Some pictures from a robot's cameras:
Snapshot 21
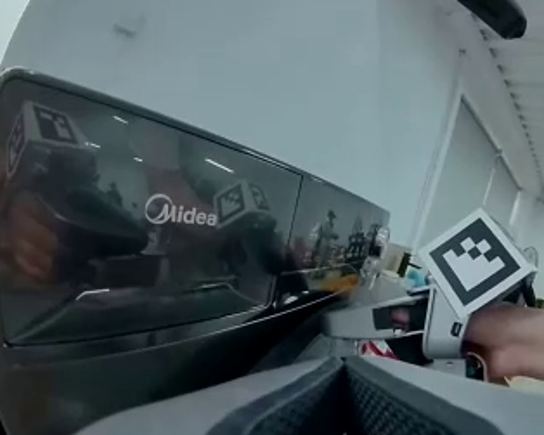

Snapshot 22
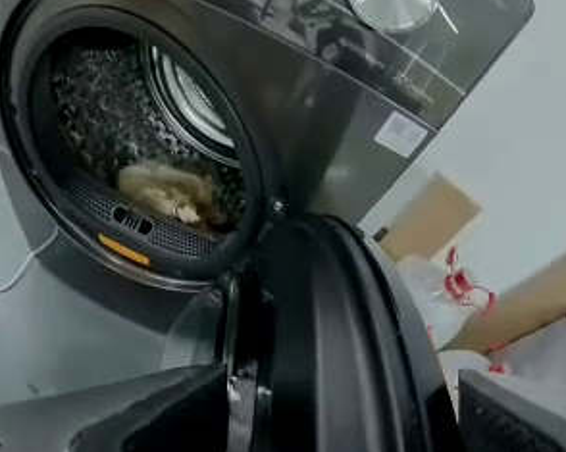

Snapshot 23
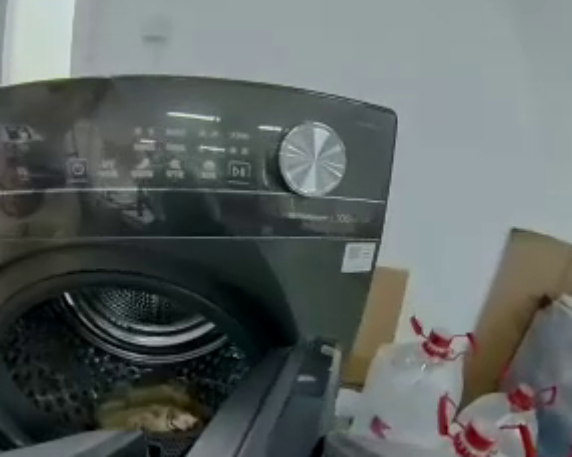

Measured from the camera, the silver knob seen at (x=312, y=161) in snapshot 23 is twenty-eight centimetres away.
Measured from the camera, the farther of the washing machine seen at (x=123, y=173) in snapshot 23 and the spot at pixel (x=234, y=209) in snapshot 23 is the spot at pixel (x=234, y=209) in snapshot 23.
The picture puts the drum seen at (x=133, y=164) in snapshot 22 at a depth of sixty centimetres.
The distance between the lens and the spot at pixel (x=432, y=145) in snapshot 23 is one hundred centimetres.
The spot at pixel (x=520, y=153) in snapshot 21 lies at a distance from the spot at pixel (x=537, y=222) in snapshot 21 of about two hundred fifteen centimetres.
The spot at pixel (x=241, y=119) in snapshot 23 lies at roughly twenty-six centimetres from the camera.
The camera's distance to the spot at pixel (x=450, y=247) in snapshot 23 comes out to one hundred six centimetres.
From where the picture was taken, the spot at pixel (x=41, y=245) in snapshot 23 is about twenty-two centimetres away.
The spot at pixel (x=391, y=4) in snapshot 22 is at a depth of sixteen centimetres.
